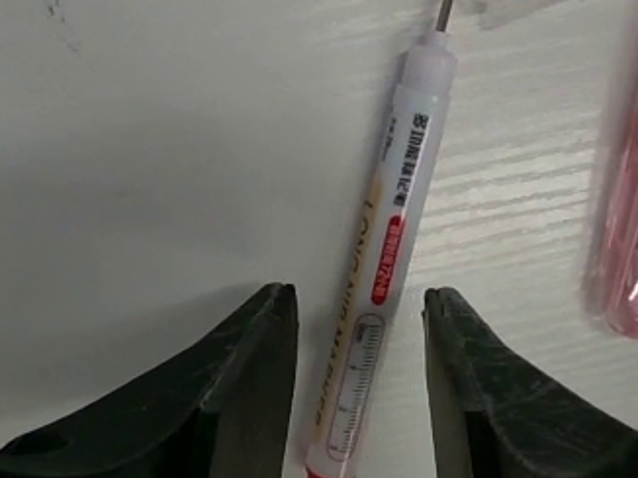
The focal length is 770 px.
Relative to the gripper, the pen seen at [423, 96] is on the right.
The gripper's remaining advance to be level with the pen seen at [423, 96] is 3.0 centimeters.
